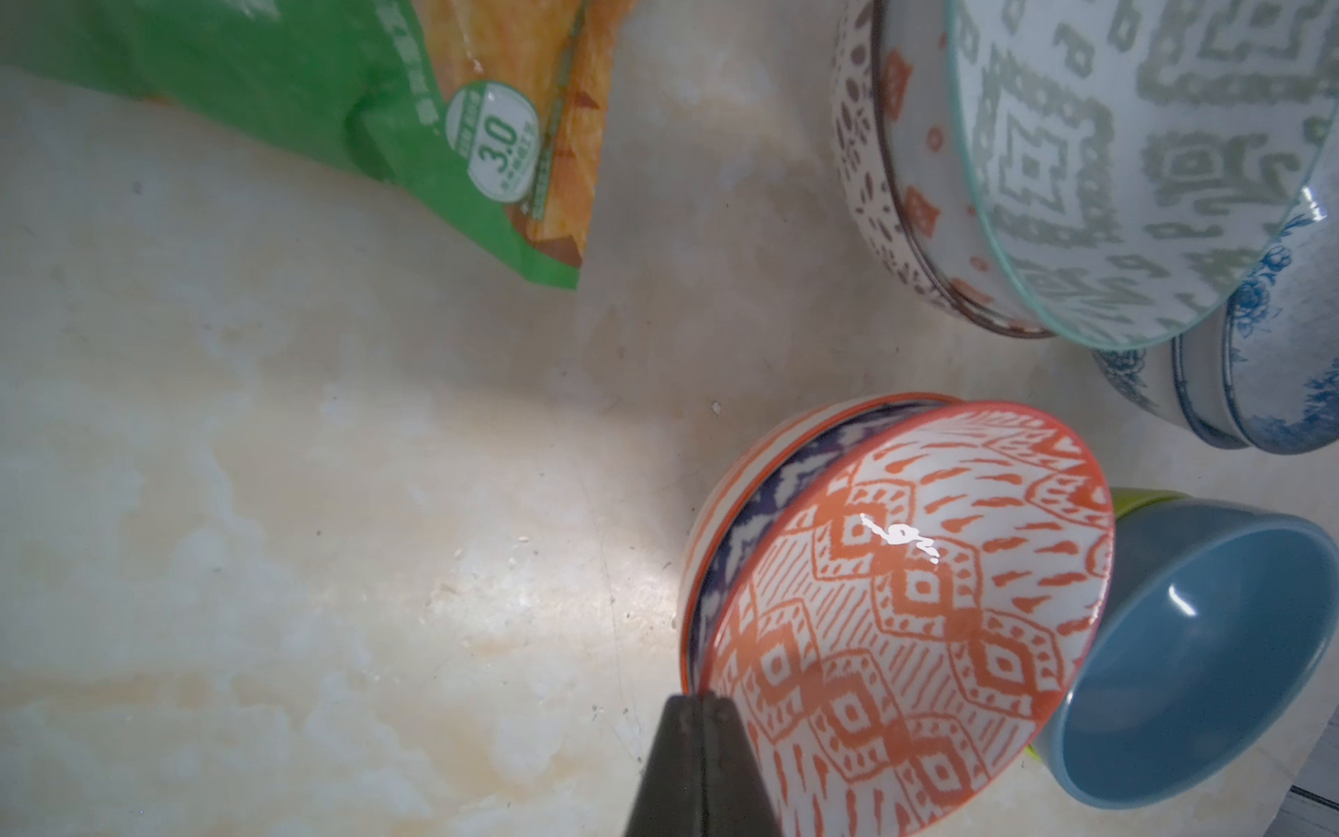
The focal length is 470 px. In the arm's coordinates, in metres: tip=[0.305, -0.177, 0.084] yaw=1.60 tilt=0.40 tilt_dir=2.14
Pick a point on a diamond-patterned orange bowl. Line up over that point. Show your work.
Diamond-patterned orange bowl: at (899, 643)
Spot straight below the gripper: (611, 541)
Error right in the picture ≈ 0.082 m
Error up in the picture ≈ -0.026 m
Picture right, in the arm's axes = (cos(yaw), sin(yaw)) = (cos(1.60), sin(1.60)) = (-0.029, 1.000)
Picture up, in the arm's axes = (-sin(yaw), cos(yaw)) = (-1.000, -0.029)
Move = error right × picture right + error up × picture up = 0.082 × (-0.029, 1.000) + (-0.026) × (-1.000, -0.029) = (0.024, 0.083) m
Goal = tip + move = (0.305, -0.177) + (0.024, 0.083) = (0.329, -0.094) m
Length of the move = √(0.024² + 0.083²) = 0.086 m
Lined up before the move (within 0.02 m)? 0.086 ≥ 0.02, so no
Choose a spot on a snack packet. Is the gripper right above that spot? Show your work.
Snack packet: at (448, 97)
Spot straight below the gripper: (611, 541)
Error right in the picture ≈ -0.034 m
Error up in the picture ≈ 0.109 m
Picture right, in the arm's axes = (cos(yaw), sin(yaw)) = (cos(1.60), sin(1.60)) = (-0.029, 1.000)
Picture up, in the arm's axes = (-sin(yaw), cos(yaw)) = (-1.000, -0.029)
Move = error right × picture right + error up × picture up = -0.034 × (-0.029, 1.000) + 0.109 × (-1.000, -0.029) = (-0.108, -0.037) m
Goal = tip + move = (0.305, -0.177) + (-0.108, -0.037) = (0.197, -0.214) m
Length of the move = √((-0.108)² + (-0.037)²) = 0.114 m
Lined up (within 0.02 m)? 0.114 ≥ 0.02, so no
